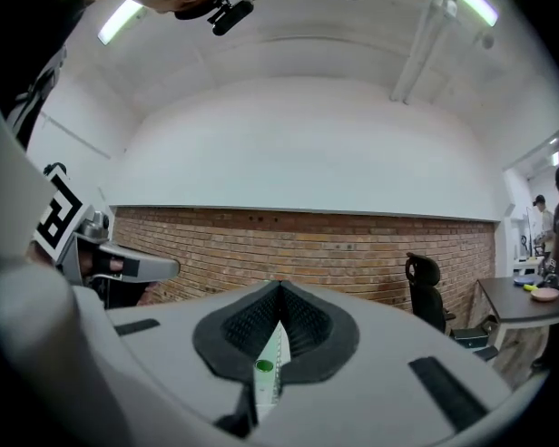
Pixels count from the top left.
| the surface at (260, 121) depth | 100.2 centimetres |
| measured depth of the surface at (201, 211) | 107.8 centimetres |
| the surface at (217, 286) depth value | 95.1 centimetres |
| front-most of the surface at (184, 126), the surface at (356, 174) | the surface at (356, 174) |
